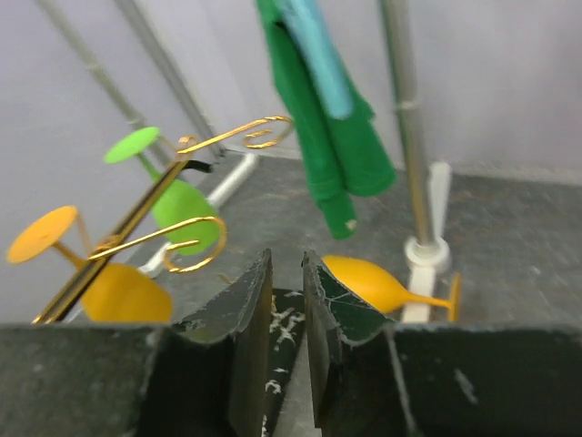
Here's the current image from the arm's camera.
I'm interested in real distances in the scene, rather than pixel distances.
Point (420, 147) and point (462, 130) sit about 22.8 centimeters from each other.
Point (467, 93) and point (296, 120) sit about 30.2 centimeters from each other.
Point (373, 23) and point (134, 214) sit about 41.3 centimeters from each other.
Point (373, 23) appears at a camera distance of 49.8 centimeters.
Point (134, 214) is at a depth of 33.8 centimeters.
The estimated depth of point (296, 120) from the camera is 33.6 centimeters.
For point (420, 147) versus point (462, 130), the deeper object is point (462, 130).
